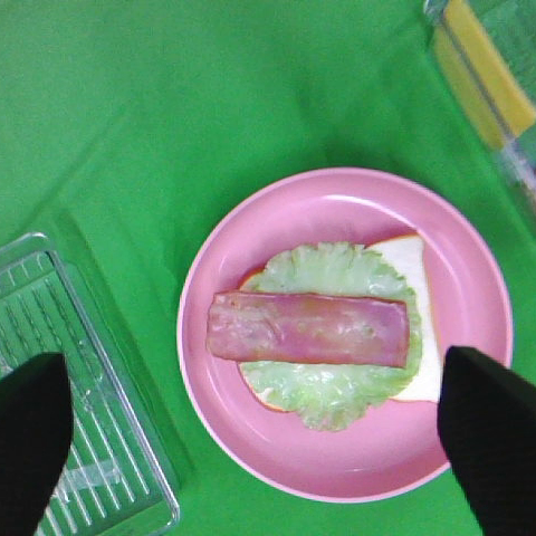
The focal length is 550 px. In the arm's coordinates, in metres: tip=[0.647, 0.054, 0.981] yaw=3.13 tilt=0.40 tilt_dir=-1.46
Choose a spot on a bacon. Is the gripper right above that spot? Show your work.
Bacon: at (307, 328)
Going straight down, the gripper lands at: (263, 305)
Offset right in the picture ≈ 0.027 m
Offset up in the picture ≈ -0.014 m
Picture right, in the arm's axes = (cos(yaw), sin(yaw)) = (cos(3.13), sin(3.13)) = (-1.000, 0.012)
Picture up, in the arm's axes = (-sin(yaw), cos(yaw)) = (-0.012, -1.000)
Move = offset right × picture right + offset up × picture up = 0.027 × (-1.000, 0.012) + (-0.014) × (-0.012, -1.000) = (-0.027, 0.014) m
Goal = tip + move = (0.647, 0.054) + (-0.027, 0.014) = (0.620, 0.068) m
Distance to move = √((-0.027)² + 0.014²) = 0.030 m
Lined up (within 0.02 m)? 0.030 ≥ 0.02, so no
